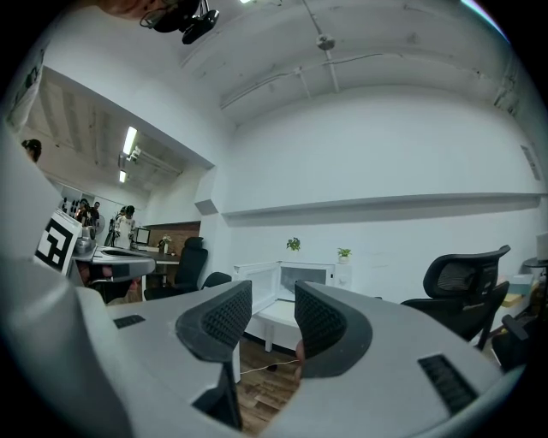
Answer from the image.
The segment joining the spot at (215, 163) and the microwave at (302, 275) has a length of 1.77 metres.
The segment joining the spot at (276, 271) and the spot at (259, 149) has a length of 1.50 metres.
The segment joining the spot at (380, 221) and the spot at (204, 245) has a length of 1.96 metres.
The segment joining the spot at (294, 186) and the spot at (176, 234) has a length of 2.73 metres.
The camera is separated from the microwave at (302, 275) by 0.97 metres.
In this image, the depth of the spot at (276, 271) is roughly 0.75 metres.
